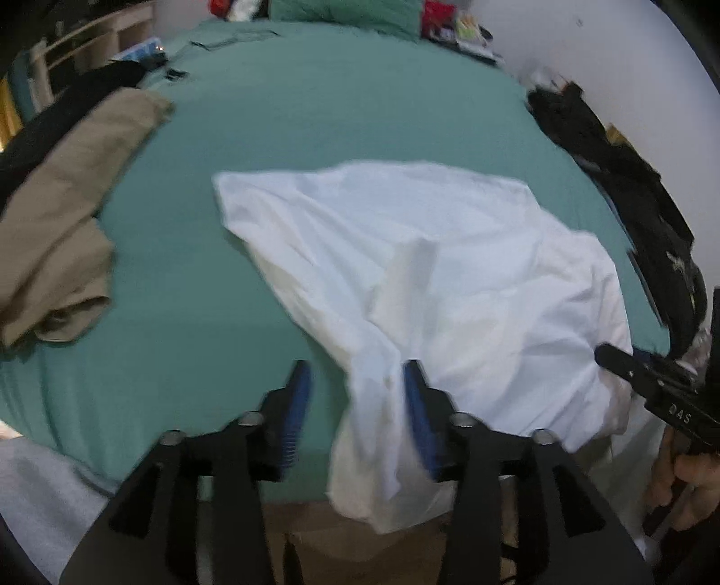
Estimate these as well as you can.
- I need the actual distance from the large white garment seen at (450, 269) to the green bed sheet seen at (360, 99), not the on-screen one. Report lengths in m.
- Roughly 0.280 m
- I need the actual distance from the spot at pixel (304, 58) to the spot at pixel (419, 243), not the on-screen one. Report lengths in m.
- Roughly 0.476 m
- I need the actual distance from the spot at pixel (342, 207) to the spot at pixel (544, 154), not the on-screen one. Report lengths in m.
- Roughly 0.470 m
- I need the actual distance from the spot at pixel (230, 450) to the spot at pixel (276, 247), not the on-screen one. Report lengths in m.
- Roughly 0.125 m
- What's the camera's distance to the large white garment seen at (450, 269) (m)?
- Roughly 0.173 m
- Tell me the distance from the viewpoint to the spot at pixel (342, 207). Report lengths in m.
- Roughly 0.192 m
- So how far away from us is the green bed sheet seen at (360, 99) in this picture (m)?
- Roughly 0.301 m
